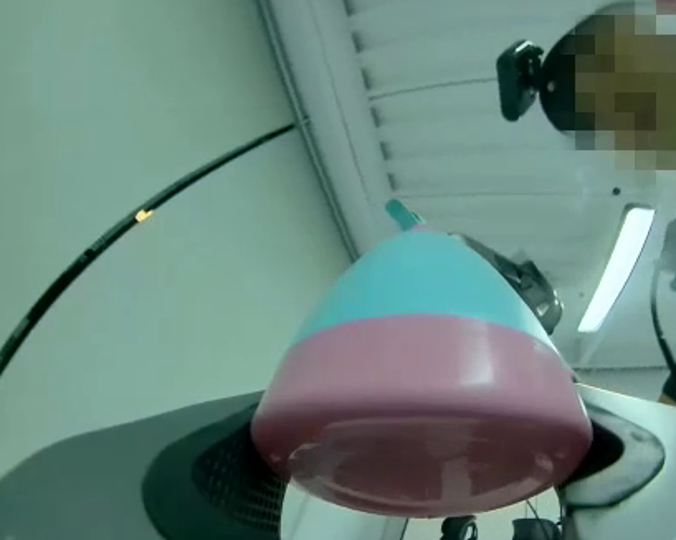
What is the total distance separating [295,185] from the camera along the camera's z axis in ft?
4.787

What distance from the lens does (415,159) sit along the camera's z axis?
5.282 feet

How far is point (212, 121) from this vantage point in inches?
39.39

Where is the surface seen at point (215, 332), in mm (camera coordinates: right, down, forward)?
(-530, 263, 1073)

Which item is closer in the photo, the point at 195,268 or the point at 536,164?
the point at 195,268

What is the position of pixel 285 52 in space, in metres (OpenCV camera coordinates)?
(-0.380, -1.230, 1.212)

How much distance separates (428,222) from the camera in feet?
6.224

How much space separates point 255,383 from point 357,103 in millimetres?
1720

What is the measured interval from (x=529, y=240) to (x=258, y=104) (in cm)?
201.2

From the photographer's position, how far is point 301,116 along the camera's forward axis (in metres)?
1.408

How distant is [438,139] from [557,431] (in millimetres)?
1760

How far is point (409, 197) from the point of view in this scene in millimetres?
1835

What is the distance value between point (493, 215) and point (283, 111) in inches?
61.58

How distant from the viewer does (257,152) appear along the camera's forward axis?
3.990ft

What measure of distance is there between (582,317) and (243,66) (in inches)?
108.63

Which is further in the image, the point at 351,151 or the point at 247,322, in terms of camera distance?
the point at 351,151

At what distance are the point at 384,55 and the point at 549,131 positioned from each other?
44.32 inches

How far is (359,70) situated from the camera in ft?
4.501

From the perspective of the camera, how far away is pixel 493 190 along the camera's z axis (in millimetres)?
1462

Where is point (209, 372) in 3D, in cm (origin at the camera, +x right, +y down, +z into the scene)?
(-56.3, 42.5, 103.5)
